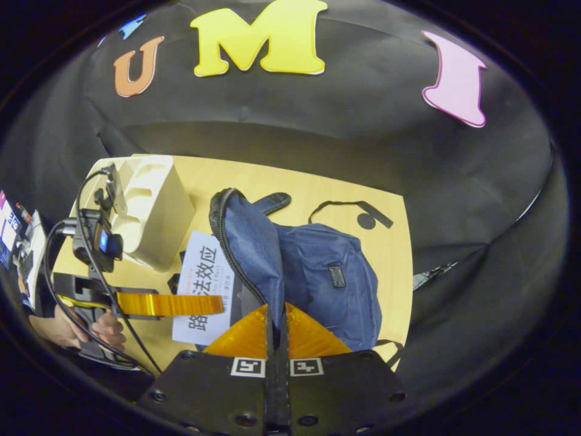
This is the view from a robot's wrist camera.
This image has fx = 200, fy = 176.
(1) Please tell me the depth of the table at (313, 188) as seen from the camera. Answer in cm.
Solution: Its depth is about 60.1cm.
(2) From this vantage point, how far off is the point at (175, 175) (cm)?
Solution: Approximately 39.7cm.
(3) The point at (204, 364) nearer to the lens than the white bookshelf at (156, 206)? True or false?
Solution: true
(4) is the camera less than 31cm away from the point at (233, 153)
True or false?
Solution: false
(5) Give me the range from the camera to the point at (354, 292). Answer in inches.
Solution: Its depth is about 13.5in.
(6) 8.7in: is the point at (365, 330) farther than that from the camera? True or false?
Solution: true
